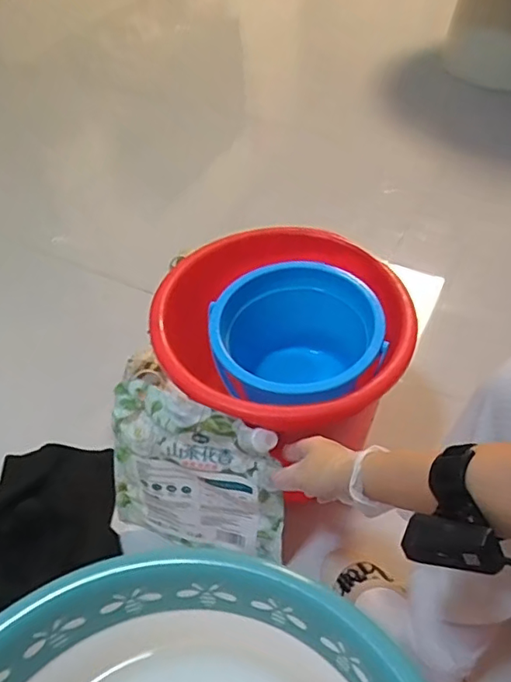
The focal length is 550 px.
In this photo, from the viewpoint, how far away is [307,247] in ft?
2.673

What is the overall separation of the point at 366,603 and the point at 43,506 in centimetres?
47.7

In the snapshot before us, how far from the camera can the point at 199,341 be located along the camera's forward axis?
0.874 m

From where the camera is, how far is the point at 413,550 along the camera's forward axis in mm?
394

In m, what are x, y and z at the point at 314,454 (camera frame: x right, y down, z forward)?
(0.057, 0.110, 0.526)

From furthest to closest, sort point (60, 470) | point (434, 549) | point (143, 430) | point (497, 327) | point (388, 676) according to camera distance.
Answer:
1. point (497, 327)
2. point (60, 470)
3. point (143, 430)
4. point (434, 549)
5. point (388, 676)

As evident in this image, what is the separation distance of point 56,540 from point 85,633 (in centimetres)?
41.7

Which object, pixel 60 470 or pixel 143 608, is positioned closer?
pixel 143 608

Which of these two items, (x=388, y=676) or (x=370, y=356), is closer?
(x=388, y=676)

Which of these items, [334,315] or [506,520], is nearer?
[506,520]

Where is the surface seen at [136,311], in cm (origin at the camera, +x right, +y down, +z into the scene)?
(-23.6, -5.5, 113.2)

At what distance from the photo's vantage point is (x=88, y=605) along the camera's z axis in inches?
15.64

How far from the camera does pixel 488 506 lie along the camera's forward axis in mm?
371

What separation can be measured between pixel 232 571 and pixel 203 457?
0.901ft

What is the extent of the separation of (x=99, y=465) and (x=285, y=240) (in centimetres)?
45.4

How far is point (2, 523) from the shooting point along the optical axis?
2.631ft

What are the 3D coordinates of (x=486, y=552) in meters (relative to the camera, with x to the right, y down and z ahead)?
(0.158, 0.145, 0.356)

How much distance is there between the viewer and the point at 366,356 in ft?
2.054

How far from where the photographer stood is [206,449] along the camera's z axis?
65.9 centimetres

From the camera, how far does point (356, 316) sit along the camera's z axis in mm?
711

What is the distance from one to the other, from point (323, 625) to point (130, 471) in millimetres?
412

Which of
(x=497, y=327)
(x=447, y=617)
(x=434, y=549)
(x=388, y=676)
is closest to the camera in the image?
(x=388, y=676)

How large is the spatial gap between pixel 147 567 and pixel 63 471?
49.7cm
